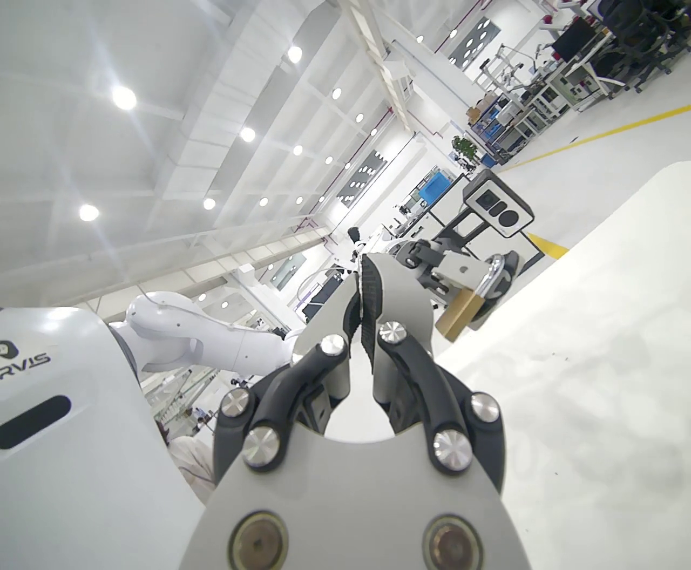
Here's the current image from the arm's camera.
- Estimate how far pixel (432,211) lies from pixel (311,74) in the physical scene. Measure in centimetres. Reply in plain English.
- Somewhere around 317cm.
- Depth of pixel (566,201) from the viewer (centimetres)? Reply in plain English.
- Estimated at 221cm.
- Has pixel (568,42) got more than 600cm of space between it and the camera? Yes or no?
- no
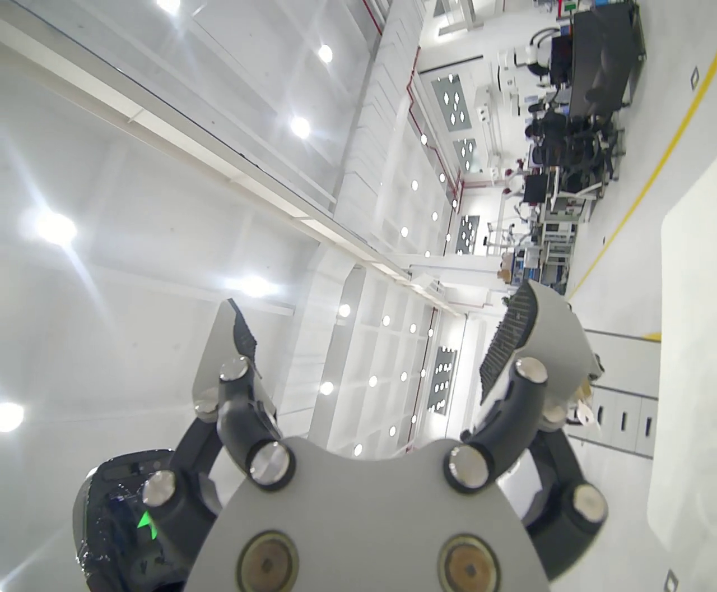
- Estimate how far pixel (373,88) lies from pixel (232,213) in the physical scene. Measure in centimetres. Reply in plain English.
- Somewhere around 445cm.
- Depth of pixel (80,370) from the viewer (centimetres)? Reply in plain English.
- Estimated at 341cm.
- Has pixel (232,213) got more than 900cm of space between it and the camera? Yes or no?
- no
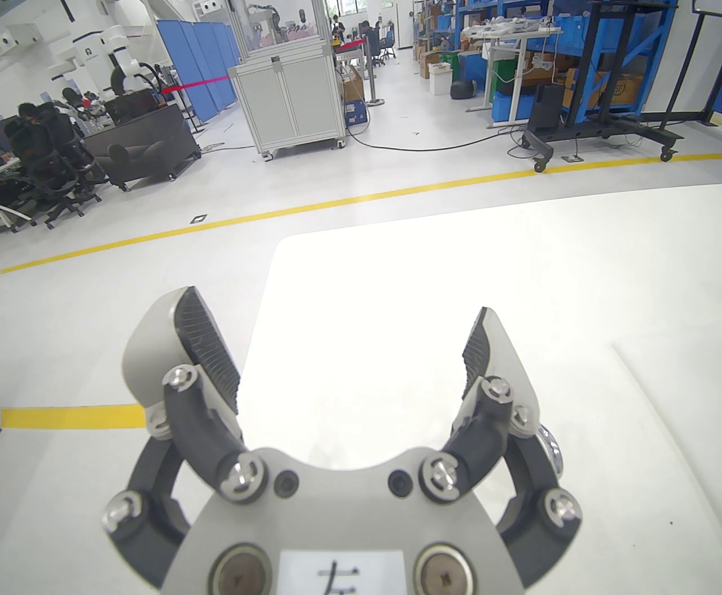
- Estimate how far pixel (512,106) lies from pixel (402,137) in the physical scene. Measure in centimetres. Reply in plain English.
- Somewhere around 103cm.
- Depth of pixel (402,137) from the viewer (centimetres)? Reply in plain English.
- Estimated at 273cm.
- Has pixel (512,106) got more than 200cm of space between it and the camera? Yes or no?
- yes
